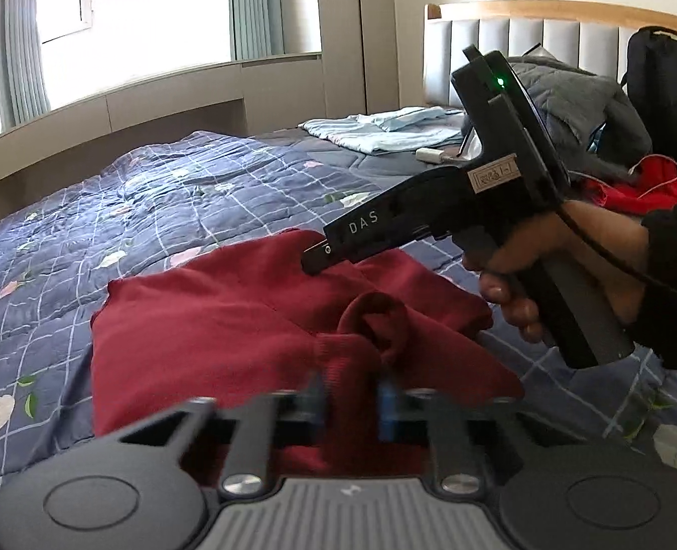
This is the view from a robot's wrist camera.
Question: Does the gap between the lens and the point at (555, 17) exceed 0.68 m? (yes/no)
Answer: Yes

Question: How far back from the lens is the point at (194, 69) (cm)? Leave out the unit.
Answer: 151.2

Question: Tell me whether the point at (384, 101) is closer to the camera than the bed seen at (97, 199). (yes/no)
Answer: No

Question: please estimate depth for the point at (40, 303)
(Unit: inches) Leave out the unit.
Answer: 15.3

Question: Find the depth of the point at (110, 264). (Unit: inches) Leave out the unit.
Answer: 18.1

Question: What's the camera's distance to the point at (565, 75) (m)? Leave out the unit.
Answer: 0.580

